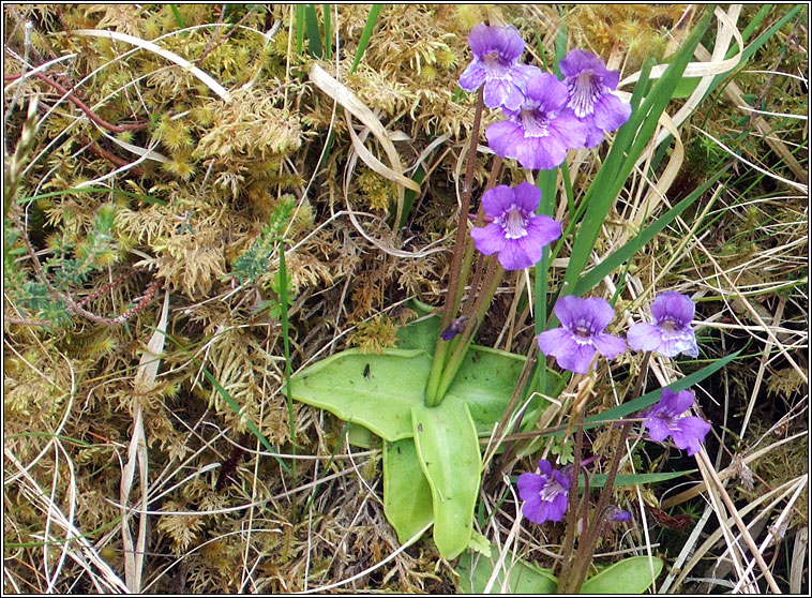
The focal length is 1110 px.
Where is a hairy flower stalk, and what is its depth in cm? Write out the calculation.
Position in the image: (455, 264)
Endpoints: (432, 405), (481, 90)
Apparent span = √((481 - 432)² + (405 - 90)²) = 319 px
True span ≈ 9.0 cm
Distance = focal length × true span / apparent span = 1110 × 9.0 / 319 = 31.3 cm
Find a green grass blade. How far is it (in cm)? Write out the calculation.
Position in the image: (628, 153)
Endpoints: (566, 290), (709, 8)
Apparent span = √((709 - 566)² + (290 - 8)²) = 316 px
True span ≈ 8.4 cm
Distance = focal length × true span / apparent span = 1110 × 8.4 / 316 = 29.5 cm
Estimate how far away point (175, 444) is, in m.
0.315
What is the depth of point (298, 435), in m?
0.320
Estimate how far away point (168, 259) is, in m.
0.308
